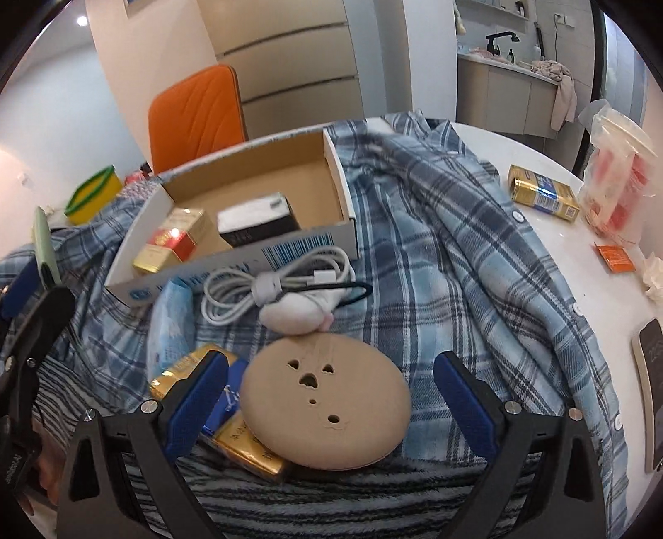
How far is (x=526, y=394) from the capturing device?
100 mm

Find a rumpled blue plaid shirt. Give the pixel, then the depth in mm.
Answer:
[435,231], 188 mm

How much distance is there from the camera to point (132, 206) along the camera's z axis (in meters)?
0.325

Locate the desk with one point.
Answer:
(551, 231)

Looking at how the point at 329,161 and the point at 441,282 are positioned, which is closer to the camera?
the point at 441,282

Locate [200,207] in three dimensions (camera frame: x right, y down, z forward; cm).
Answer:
(-16.6, -9.2, 28.4)

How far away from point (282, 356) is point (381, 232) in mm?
132

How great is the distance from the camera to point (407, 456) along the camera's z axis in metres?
0.106

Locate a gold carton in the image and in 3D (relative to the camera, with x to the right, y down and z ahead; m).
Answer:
[543,197], at (0.218, -0.085, 0.183)

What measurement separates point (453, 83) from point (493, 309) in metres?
1.232

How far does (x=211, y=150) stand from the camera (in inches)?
17.98

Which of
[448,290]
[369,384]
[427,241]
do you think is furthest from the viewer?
[427,241]

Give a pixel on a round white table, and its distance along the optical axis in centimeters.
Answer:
(534, 165), 25.1 centimeters

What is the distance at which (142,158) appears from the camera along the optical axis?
226.8 centimetres

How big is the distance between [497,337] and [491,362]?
0.61 inches

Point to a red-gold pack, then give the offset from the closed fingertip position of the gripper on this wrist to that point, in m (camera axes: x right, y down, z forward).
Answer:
[174,240], offset (-0.156, -0.075, 0.085)

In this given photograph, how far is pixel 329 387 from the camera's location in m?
0.108

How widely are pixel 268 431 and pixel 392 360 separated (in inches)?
3.25

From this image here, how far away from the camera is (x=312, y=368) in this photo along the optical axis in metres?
0.117

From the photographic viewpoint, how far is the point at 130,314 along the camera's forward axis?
199 millimetres

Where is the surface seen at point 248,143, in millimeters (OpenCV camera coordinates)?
(-151, -249, 402)

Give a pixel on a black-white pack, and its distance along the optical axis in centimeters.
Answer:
[257,218], 14.6 centimeters

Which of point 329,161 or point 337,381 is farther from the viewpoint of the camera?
point 329,161
